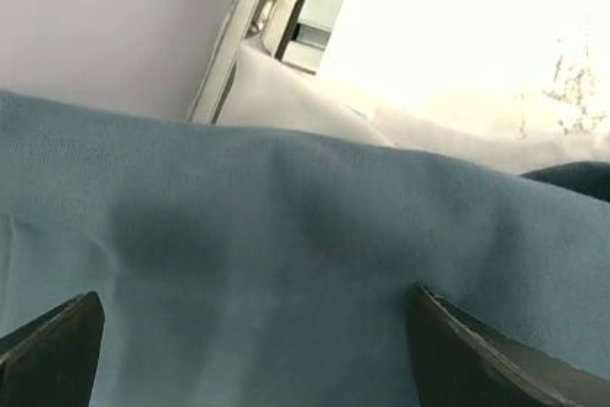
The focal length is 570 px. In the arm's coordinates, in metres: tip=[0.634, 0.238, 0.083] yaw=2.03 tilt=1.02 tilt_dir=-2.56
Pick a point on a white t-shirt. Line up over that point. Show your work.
White t-shirt: at (308, 108)
Spot straight below the gripper: (251, 306)
Gap right in the picture ≈ 0.011 m
Gap up in the picture ≈ 0.070 m
Picture right, in the arm's axes = (cos(yaw), sin(yaw)) = (cos(2.03), sin(2.03)) = (-0.443, 0.896)
Picture up, in the arm's axes = (-sin(yaw), cos(yaw)) = (-0.896, -0.443)
Move = gap right * picture right + gap up * picture up = 0.011 * (-0.443, 0.896) + 0.070 * (-0.896, -0.443) = (-0.068, -0.021) m
Goal = tip + move = (0.634, 0.238) + (-0.068, -0.021) = (0.566, 0.217) m
Length of the move = sqrt((-0.068)^2 + (-0.021)^2) = 0.071 m
Lined up to begin with (within 0.02 m)? 0.071 >= 0.02, so no
